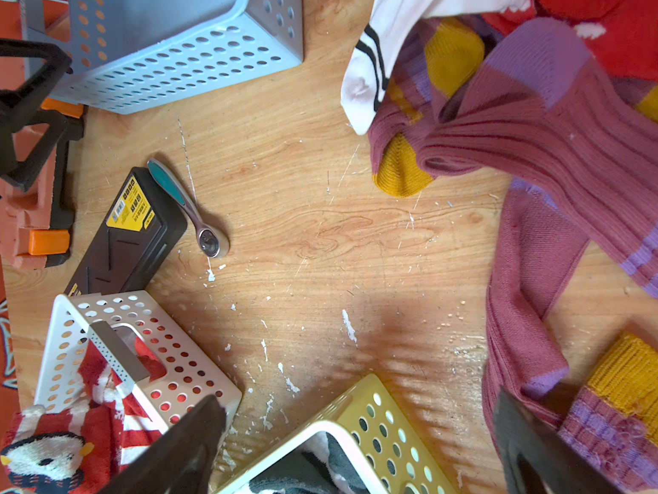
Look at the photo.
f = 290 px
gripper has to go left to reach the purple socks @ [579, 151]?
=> no
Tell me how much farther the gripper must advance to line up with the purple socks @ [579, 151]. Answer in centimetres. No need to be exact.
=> approximately 9 cm
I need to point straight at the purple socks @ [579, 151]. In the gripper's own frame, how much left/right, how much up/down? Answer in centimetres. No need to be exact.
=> 12 cm to the right and 6 cm up
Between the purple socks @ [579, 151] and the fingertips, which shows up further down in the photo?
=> the fingertips
